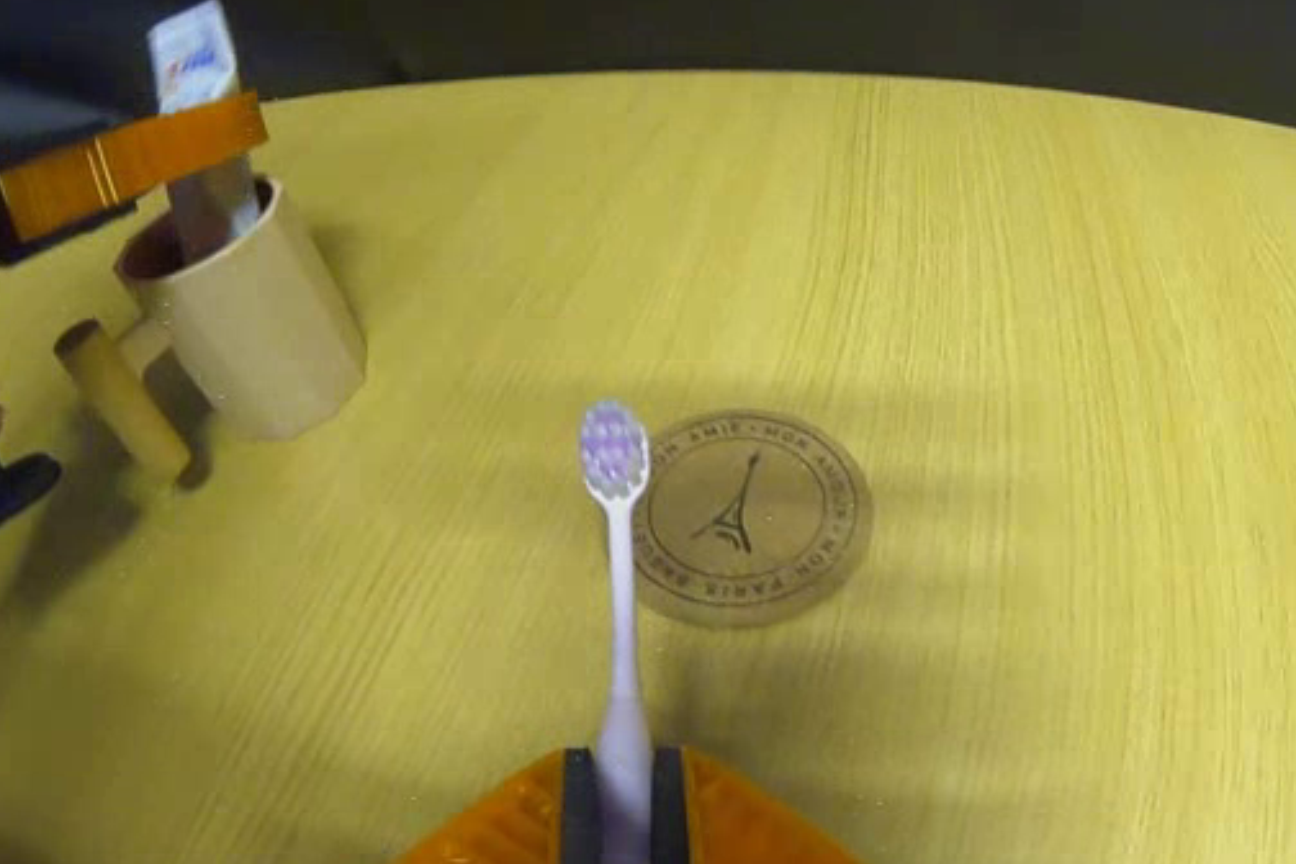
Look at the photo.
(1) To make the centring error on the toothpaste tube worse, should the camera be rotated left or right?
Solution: right
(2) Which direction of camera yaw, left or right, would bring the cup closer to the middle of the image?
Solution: left
